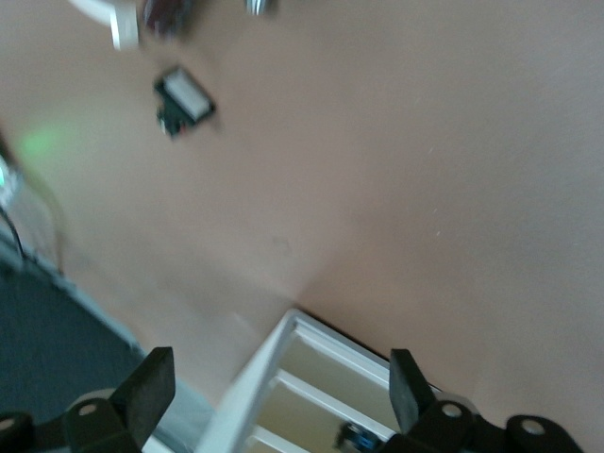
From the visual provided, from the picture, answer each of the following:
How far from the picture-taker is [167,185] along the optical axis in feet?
1.433

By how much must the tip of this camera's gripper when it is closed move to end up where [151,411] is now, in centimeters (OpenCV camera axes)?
(-4.4, 0.2, -3.6)

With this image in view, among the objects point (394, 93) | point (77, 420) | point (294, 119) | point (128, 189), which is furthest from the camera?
point (128, 189)

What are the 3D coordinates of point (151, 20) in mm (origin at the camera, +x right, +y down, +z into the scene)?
(-123, -168, 290)

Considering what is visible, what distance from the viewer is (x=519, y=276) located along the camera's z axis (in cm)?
34.3

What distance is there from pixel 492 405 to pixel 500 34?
44.8cm

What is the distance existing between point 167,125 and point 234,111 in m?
0.069

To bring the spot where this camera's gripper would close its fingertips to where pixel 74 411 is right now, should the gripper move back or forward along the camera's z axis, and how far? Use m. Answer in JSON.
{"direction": "back", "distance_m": 0.062}

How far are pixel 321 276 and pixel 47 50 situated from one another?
0.381 metres

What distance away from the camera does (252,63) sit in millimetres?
309

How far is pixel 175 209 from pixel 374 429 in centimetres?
36.1

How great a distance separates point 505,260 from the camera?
0.338 m

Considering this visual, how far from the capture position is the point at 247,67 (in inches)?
12.27

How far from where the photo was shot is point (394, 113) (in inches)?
11.52

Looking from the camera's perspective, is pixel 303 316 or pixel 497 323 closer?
pixel 497 323

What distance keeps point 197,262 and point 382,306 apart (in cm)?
25.8

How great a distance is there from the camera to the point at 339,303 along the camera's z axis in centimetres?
45.9

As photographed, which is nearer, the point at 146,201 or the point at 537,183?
the point at 537,183

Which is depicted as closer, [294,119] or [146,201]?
[294,119]

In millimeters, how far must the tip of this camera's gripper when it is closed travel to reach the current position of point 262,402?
267

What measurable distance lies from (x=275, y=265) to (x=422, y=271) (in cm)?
17.7

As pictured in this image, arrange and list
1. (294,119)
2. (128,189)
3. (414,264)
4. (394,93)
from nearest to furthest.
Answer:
(394,93)
(294,119)
(414,264)
(128,189)

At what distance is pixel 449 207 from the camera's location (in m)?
0.325

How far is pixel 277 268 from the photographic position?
459mm

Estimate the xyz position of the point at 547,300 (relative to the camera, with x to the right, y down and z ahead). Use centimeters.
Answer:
(23.3, 6.7, 34.8)

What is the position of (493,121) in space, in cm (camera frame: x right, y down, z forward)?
(14.0, -8.1, 27.0)

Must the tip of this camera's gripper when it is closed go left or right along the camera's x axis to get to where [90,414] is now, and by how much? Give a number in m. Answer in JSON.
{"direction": "left", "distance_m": 0.050}
